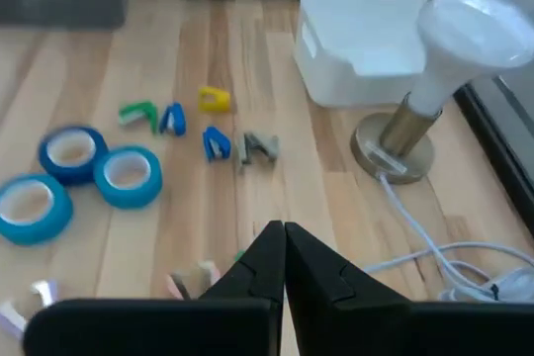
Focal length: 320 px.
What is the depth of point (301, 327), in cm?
7.9
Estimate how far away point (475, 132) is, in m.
0.426
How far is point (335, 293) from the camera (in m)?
0.060
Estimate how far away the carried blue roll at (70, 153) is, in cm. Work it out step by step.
True size ≈ 6.1 cm
Edge pixels: (57, 179), (85, 126)
Size in the image = √((85 - 57)² + (179 - 126)²) = 60 px
Distance = focal length × true size / size in the image = 320 × 6.1 / 60 = 32.5 cm
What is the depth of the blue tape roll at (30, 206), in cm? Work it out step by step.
True size ≈ 6.4 cm
Edge pixels: (5, 184), (56, 235)
Size in the image = √((56 - 5)² + (235 - 184)²) = 72 px
Distance = focal length × true size / size in the image = 320 × 6.4 / 72 = 28.4 cm
